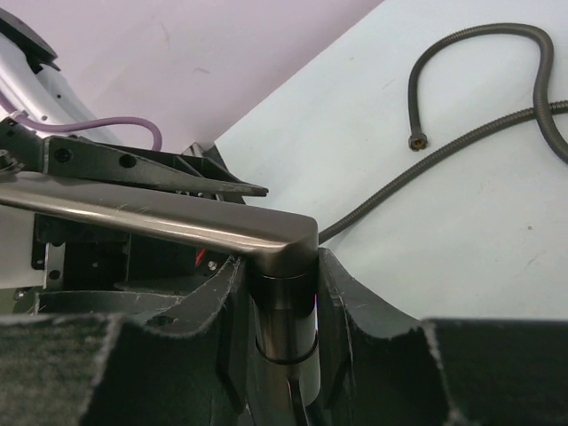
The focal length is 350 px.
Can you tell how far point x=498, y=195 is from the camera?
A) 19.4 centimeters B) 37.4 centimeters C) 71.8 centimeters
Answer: B)
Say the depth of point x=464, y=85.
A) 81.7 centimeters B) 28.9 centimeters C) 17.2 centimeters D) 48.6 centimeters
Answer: D)
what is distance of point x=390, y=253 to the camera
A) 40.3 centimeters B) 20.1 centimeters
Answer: A)
